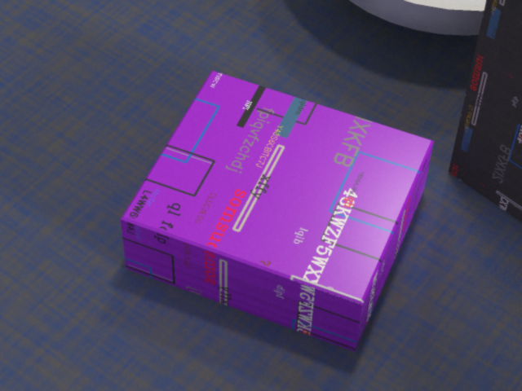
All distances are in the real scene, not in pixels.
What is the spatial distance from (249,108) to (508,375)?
12.8 cm

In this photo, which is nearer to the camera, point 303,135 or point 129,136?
point 303,135

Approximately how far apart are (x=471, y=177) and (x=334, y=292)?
0.09m

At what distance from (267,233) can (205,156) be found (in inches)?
1.53

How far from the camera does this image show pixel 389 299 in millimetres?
427

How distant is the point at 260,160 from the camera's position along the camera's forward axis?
425 mm

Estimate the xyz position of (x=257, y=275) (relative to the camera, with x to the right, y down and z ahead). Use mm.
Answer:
(-1, 26, 402)

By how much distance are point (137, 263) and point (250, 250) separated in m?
0.05

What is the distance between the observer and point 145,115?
47.7 cm

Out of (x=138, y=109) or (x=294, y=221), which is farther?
(x=138, y=109)

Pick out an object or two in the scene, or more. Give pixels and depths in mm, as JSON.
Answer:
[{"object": "box", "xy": [277, 208], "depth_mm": 412}]

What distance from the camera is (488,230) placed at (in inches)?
17.56

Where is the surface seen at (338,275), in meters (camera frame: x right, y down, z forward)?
(0.025, 0.026, 0.396)

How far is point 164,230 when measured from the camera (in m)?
0.41

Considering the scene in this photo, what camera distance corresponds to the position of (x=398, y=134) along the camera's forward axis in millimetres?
433

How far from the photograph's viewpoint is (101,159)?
0.46 metres

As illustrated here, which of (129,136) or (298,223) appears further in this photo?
(129,136)

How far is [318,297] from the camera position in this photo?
1.303ft
